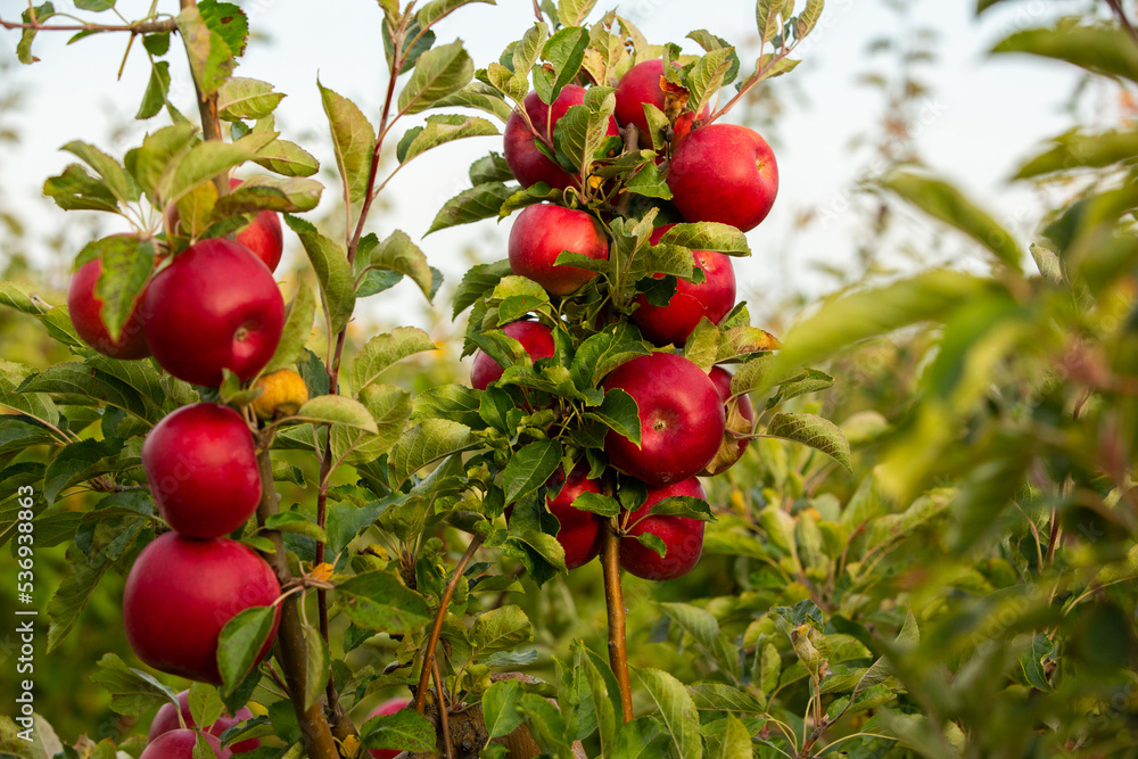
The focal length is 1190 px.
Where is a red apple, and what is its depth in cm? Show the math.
Position in the image: (192, 601)
Opposite edges: (132, 648), (255, 553)
Span in pixels = sqrt((255 - 132)^2 + (648 - 553)^2) = 155 px
Actual span ≈ 7.7 cm
Depth = focal length * actual span / span in pixels = 1190 * 7.7 / 155 = 59.1 cm
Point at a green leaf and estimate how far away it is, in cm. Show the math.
Position in the image: (956, 213)
Opposite edges: (891, 173), (1023, 256)
Span in pixels = sqrt((1023 - 891)^2 + (256 - 173)^2) = 156 px
Actual span ≈ 5.9 cm
Depth = focal length * actual span / span in pixels = 1190 * 5.9 / 156 = 45.0 cm
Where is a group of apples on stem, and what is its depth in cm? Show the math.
Position in the image: (662, 373)
Opposite edges: (640, 64), (649, 578)
Span in pixels = sqrt((649 - 640)^2 + (578 - 64)^2) = 514 px
Actual span ≈ 32.1 cm
Depth = focal length * actual span / span in pixels = 1190 * 32.1 / 514 = 74.3 cm
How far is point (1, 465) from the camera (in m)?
0.729
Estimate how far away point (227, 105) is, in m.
0.631
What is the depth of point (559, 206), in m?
0.743
